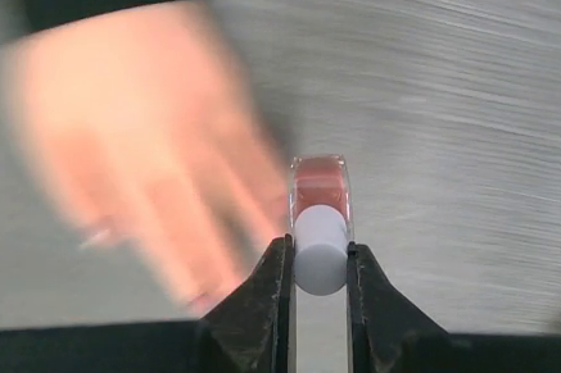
The white cap measures 1.3 cm across.
